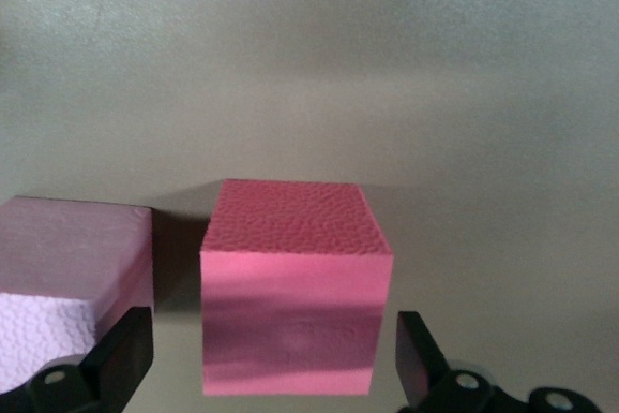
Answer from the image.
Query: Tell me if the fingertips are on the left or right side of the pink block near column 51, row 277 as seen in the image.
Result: right
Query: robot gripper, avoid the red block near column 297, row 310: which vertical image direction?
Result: down
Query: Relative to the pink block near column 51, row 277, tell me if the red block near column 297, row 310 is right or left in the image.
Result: right
